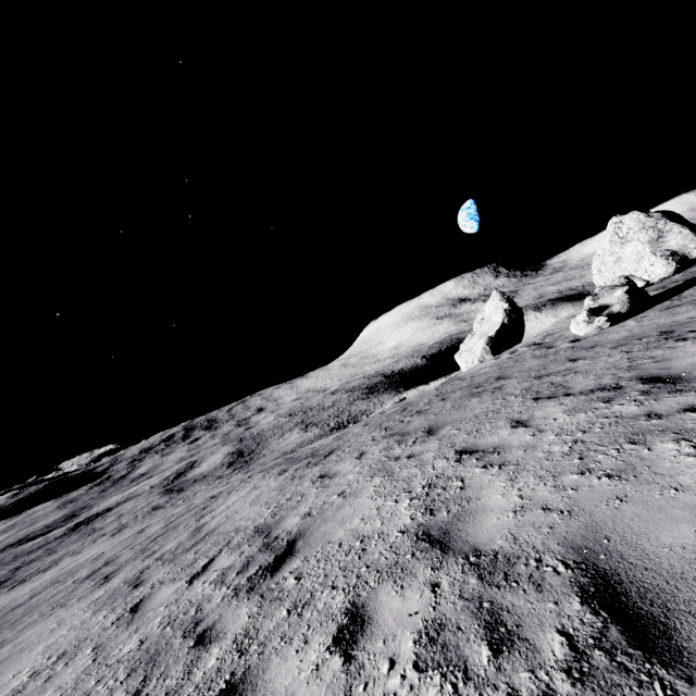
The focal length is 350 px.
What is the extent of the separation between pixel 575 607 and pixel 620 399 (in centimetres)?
370

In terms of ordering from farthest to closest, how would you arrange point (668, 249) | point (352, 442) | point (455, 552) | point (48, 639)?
point (668, 249) > point (352, 442) > point (48, 639) > point (455, 552)

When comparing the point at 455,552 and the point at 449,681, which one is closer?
the point at 449,681

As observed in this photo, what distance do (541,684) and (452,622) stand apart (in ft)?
2.35

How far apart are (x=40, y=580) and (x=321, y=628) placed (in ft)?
55.7

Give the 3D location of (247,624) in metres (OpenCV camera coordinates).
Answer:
(-1.04, 2.87, 3.61)

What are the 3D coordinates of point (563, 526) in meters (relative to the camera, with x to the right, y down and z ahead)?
(1.76, 1.46, 2.84)

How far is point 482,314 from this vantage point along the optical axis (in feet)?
110

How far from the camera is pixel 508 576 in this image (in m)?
2.60

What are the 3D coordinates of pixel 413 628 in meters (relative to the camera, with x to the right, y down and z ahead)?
(0.48, 2.04, 2.54)

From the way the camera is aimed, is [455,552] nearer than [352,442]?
Yes

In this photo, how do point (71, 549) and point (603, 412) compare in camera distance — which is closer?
point (603, 412)

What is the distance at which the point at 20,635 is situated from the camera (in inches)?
271

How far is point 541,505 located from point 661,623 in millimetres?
1470

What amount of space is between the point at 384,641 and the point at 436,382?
74.1 metres

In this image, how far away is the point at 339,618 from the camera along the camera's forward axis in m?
3.03

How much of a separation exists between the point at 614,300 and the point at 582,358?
4489 mm

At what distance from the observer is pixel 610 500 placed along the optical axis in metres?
2.88

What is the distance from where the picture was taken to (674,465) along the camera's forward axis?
295 centimetres

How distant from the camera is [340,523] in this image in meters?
5.08

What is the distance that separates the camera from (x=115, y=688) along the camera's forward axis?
11.6ft

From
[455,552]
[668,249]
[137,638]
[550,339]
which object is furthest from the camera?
[668,249]

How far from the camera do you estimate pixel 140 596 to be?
236 inches
